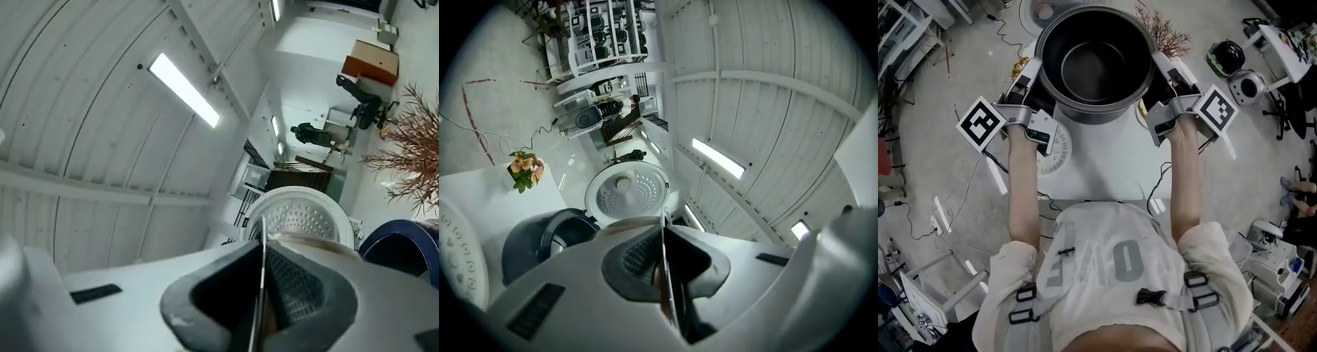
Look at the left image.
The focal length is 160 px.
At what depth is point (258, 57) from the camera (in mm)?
2780

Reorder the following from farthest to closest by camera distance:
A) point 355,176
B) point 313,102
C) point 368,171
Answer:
point 313,102
point 355,176
point 368,171

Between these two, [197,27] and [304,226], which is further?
[197,27]

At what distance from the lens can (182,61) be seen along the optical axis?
1.71 metres

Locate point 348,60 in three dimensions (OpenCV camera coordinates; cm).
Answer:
(200.2, -194.5, 164.2)

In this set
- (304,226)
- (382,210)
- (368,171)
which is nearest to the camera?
(304,226)

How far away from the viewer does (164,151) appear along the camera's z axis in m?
2.13

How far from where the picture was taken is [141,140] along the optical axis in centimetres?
180.2

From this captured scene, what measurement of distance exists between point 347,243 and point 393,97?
9.784ft

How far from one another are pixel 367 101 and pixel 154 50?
2.95 metres

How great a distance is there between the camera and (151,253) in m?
2.56

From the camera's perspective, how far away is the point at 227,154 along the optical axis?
342.8 centimetres

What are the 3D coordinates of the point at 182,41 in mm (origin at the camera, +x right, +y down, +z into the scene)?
(-539, -1559, 1568)

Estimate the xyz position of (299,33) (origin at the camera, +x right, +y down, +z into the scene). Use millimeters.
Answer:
(1432, -2920, 2195)

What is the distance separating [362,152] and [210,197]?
3.27m

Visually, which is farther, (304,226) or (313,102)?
(313,102)

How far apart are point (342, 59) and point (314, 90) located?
1008 millimetres

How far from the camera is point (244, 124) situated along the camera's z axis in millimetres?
3375

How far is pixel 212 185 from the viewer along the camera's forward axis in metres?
3.45

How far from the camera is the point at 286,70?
8.972 ft

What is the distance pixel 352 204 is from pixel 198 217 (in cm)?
310.7

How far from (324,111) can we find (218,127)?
8.976ft

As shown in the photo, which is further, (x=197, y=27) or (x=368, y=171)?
(x=368, y=171)
